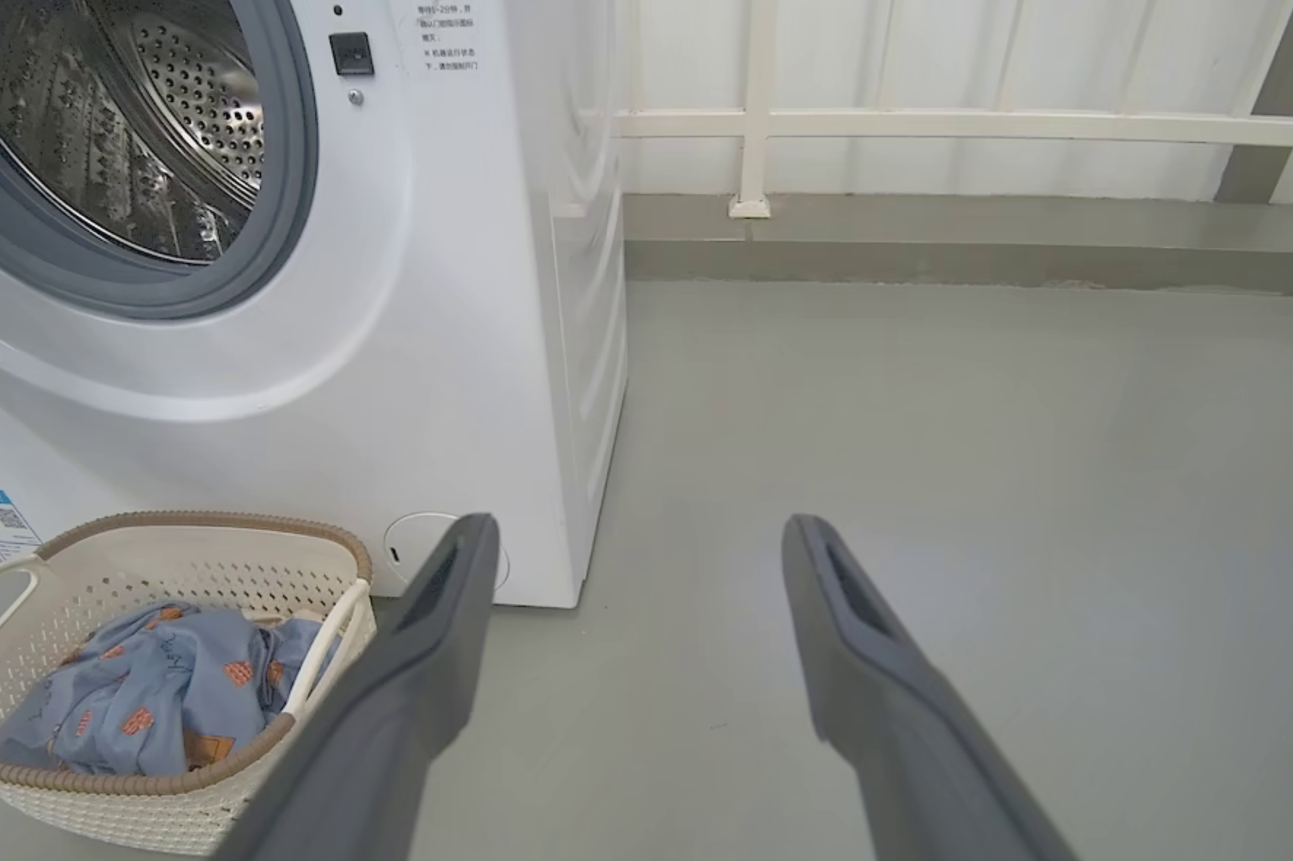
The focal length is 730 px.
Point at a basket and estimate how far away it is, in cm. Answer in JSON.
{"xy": [276, 568], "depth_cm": 57.4}
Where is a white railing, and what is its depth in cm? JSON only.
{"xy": [756, 123], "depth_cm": 115.0}
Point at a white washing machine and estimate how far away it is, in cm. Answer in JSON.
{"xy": [238, 323], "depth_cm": 50.2}
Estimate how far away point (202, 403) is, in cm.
54.0
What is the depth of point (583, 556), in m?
0.613
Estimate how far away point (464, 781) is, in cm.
50.9
